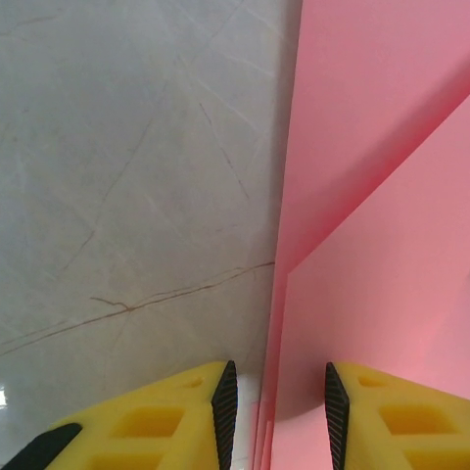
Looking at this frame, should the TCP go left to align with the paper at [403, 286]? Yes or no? No.
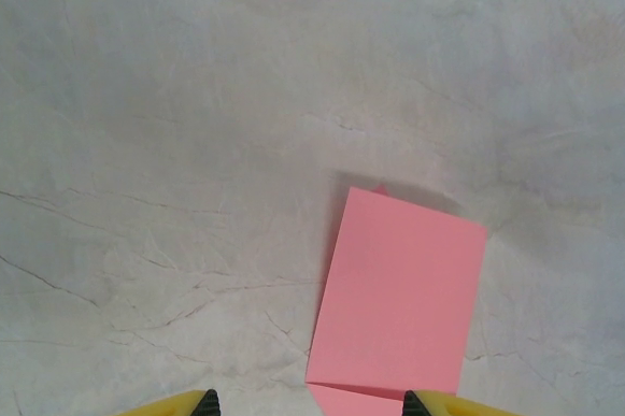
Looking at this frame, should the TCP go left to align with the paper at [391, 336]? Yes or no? No.
